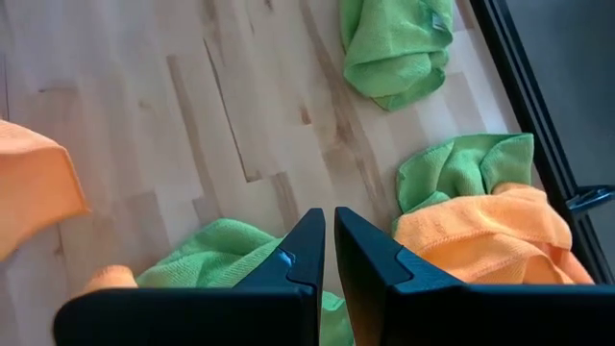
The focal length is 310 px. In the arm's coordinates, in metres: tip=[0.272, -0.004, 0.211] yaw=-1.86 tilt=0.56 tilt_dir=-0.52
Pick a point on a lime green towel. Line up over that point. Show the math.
Lime green towel: pixel (459, 168)
Where the gripper would land: (285, 227)
Gap right in the picture ≈ 0.197 m
Gap up in the picture ≈ 0.066 m
Picture right, in the arm's axes = (cos(yaw), sin(yaw)) = (cos(-1.86), sin(-1.86)) = (-0.285, -0.958)
Picture up, in the arm's axes = (-sin(yaw), cos(yaw)) = (0.958, -0.285)
Move = gap right × picture right + gap up × picture up = 0.197 × (-0.285, -0.958) + 0.066 × (0.958, -0.285) = (0.007, -0.208) m
Target = tip + move = (0.272, -0.004) + (0.007, -0.208) = (0.279, -0.212) m
Distance to move = √(0.007² + (-0.208)²) = 0.208 m
Lined up to begin with (within 0.02 m)? 0.208 ≥ 0.02, so no
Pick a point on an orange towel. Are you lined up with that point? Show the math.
Orange towel: pixel (494, 238)
Where the gripper would land: (285, 227)
Gap right in the picture ≈ 0.186 m
Gap up in the picture ≈ -0.011 m
Picture right, in the arm's axes = (cos(yaw), sin(yaw)) = (cos(-1.86), sin(-1.86)) = (-0.285, -0.958)
Picture up, in the arm's axes = (-sin(yaw), cos(yaw)) = (0.958, -0.285)
Move = gap right × picture right + gap up × picture up = 0.186 × (-0.285, -0.958) + (-0.011) × (0.958, -0.285) = (-0.064, -0.175) m
Target = tip + move = (0.272, -0.004) + (-0.064, -0.175) = (0.208, -0.179) m
Distance to move = √((-0.064)² + (-0.175)²) = 0.186 m
Lined up (within 0.02 m)? 0.186 ≥ 0.02, so no
